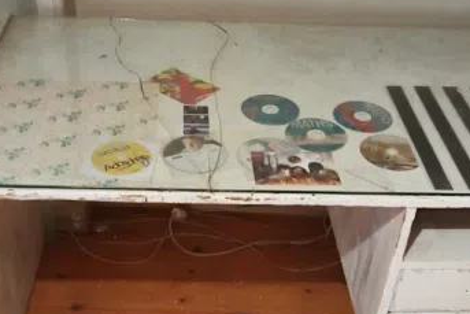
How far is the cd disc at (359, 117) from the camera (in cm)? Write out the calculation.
Opposite edges: (333, 110), (392, 122)
True size ~ 12.3 cm
Size in pixels = sqrt((392 - 333)**2 + (122 - 110)**2) = 60 px
Focal length ~ 660 px
Depth = focal length * true size / size in pixels = 660 * 12.3 / 60 = 135.3 cm
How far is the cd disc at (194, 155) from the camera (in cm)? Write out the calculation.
Opposite edges: (162, 150), (226, 157)
True size ~ 11.7 cm
Size in pixels = sqrt((226 - 162)**2 + (157 - 150)**2) = 64 px
Depth = focal length * true size / size in pixels = 660 * 11.7 / 64 = 120.7 cm
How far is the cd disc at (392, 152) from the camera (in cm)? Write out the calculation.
Opposite edges: (359, 148), (416, 157)
True size ~ 10.9 cm
Size in pixels = sqrt((416 - 359)**2 + (157 - 148)**2) = 58 px
Depth = focal length * true size / size in pixels = 660 * 10.9 / 58 = 124.0 cm
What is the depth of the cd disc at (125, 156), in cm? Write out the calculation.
Opposite edges: (90, 158), (152, 158)
True size ~ 11.2 cm
Size in pixels = 152 - 90 = 62 px
Depth = focal length * true size / size in pixels = 660 * 11.2 / 62 = 119.2 cm
